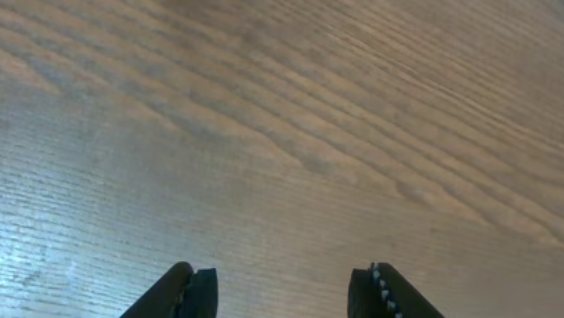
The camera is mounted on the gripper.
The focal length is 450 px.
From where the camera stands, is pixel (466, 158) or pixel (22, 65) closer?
pixel (22, 65)
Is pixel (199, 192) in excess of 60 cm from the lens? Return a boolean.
false
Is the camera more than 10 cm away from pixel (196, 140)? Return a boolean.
true
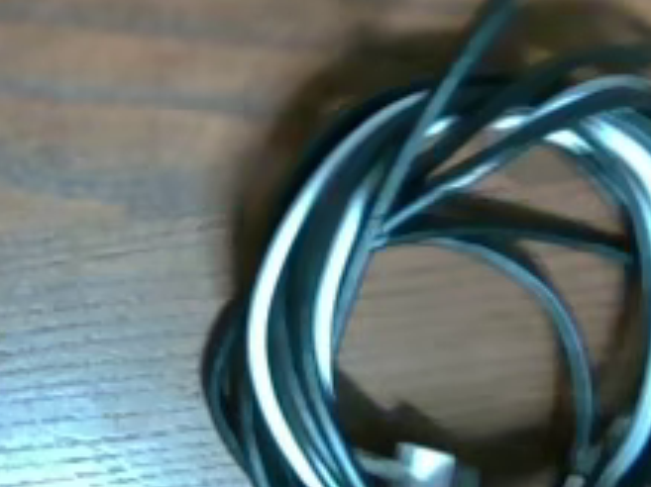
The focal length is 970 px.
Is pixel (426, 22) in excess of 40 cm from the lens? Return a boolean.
false
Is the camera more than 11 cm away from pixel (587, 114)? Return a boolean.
true
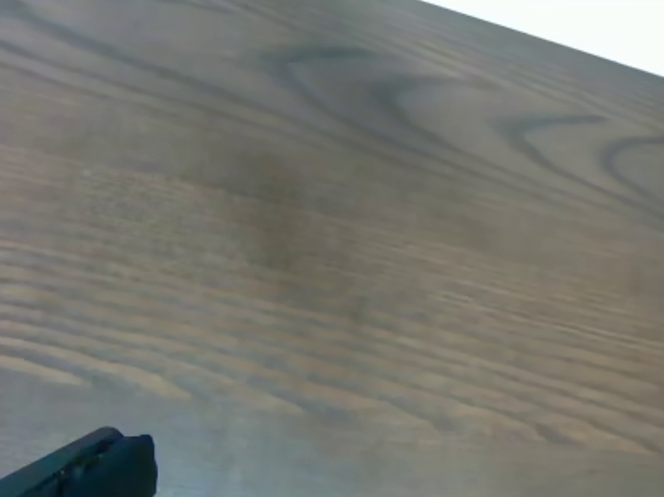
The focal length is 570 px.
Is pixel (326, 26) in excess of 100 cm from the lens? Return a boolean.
false
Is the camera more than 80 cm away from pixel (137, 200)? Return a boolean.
false
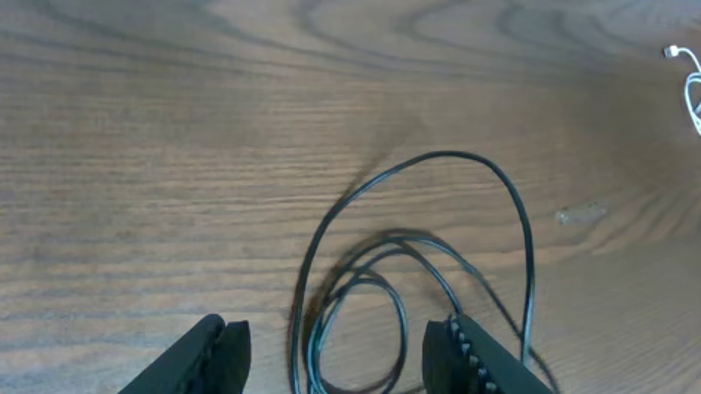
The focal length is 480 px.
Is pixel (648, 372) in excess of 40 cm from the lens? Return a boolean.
true
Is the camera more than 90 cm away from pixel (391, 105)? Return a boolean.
false
